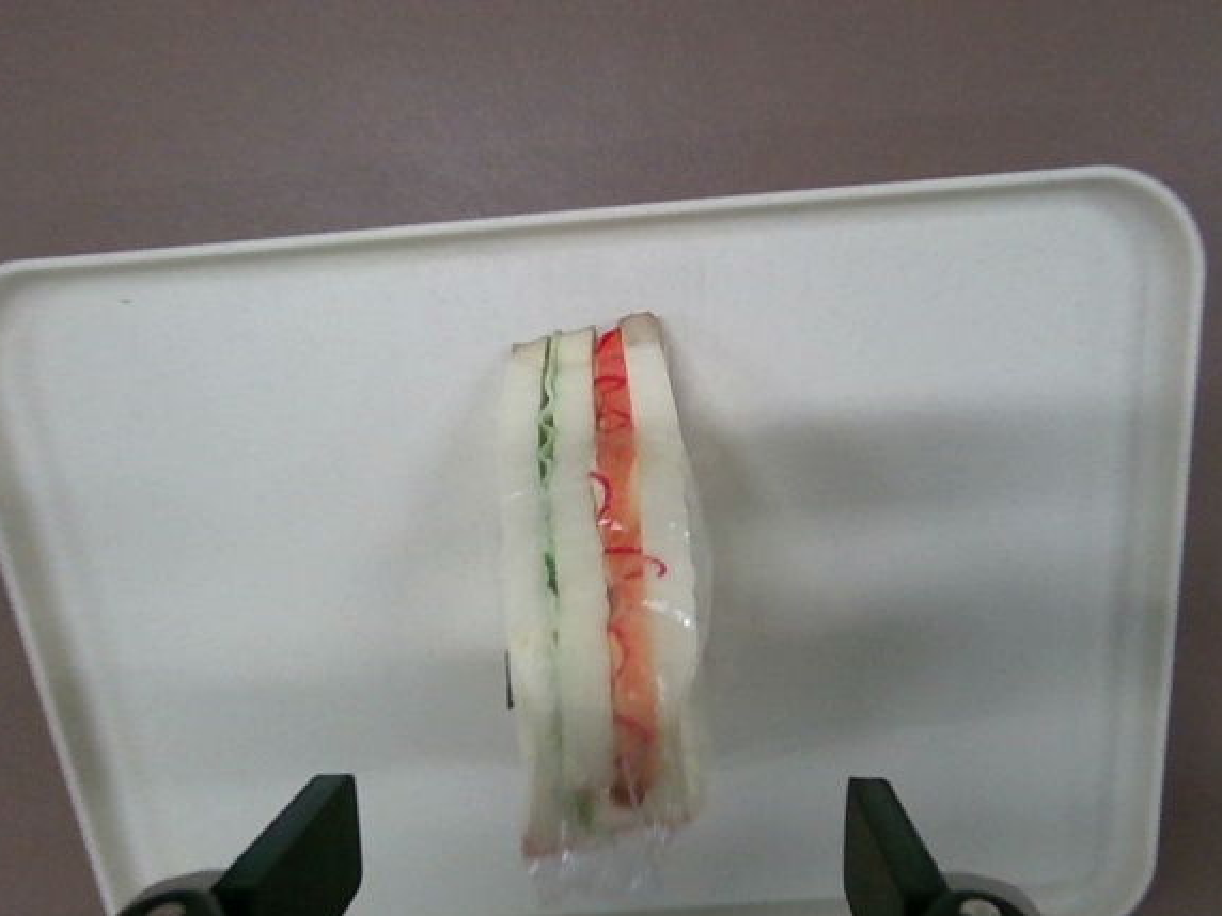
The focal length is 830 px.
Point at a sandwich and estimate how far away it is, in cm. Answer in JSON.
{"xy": [601, 588], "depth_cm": 20.4}
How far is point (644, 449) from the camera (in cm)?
22.8
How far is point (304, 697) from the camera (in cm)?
29.0
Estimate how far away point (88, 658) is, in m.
0.287
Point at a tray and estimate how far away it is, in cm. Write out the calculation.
Pixel: (983, 428)
Opposite edges: (24, 642), (1183, 547)
Span in pixels = √((1183 − 24)² + (642 − 547)²) = 1163 px
Real span ≈ 38.8 cm
Depth = focal length × real span / span in pixels = 830 × 38.8 / 1163 = 27.7 cm
